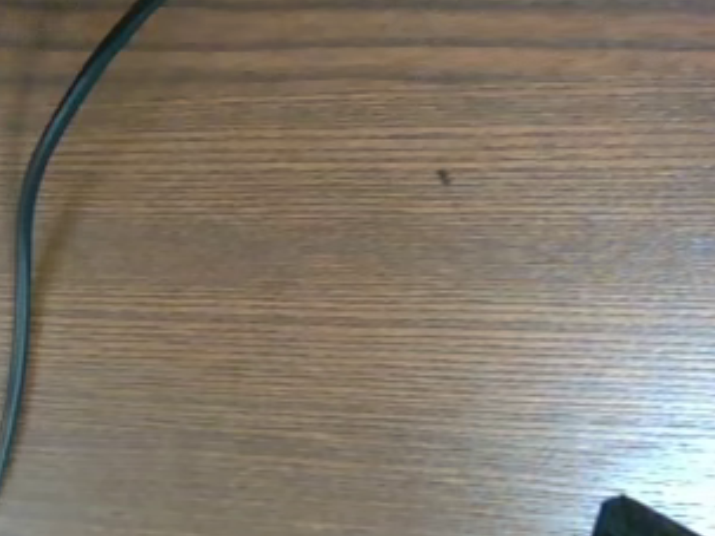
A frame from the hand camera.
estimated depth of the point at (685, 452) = 0.230 metres
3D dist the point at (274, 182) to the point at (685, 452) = 0.136 metres
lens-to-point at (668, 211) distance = 0.218 metres
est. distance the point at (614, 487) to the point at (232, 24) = 0.169 metres
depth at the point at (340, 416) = 0.229 metres
